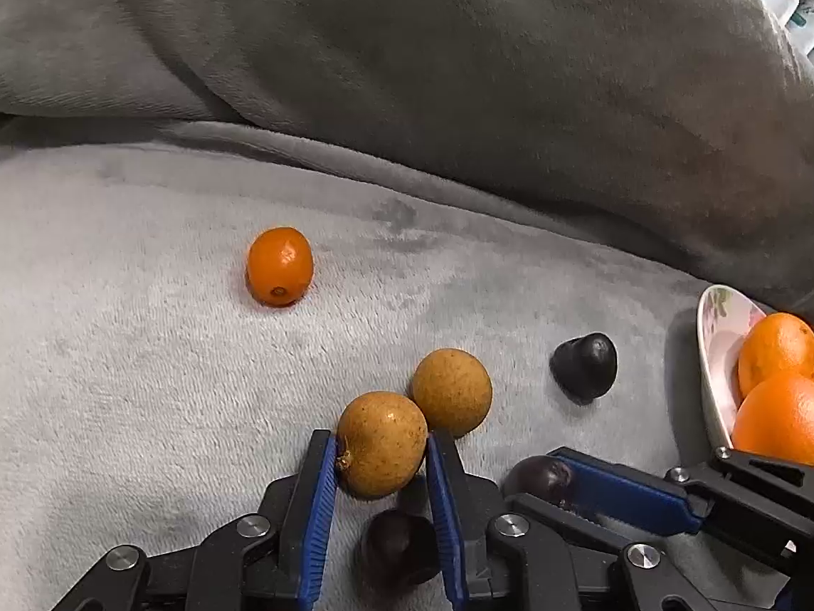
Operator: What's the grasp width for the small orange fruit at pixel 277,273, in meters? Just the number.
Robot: 0.023
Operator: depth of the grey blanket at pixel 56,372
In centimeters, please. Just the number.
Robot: 10.9
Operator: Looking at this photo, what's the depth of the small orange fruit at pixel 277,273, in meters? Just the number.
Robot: 0.142
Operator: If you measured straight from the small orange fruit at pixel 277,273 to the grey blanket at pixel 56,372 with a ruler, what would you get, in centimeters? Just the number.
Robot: 8.1
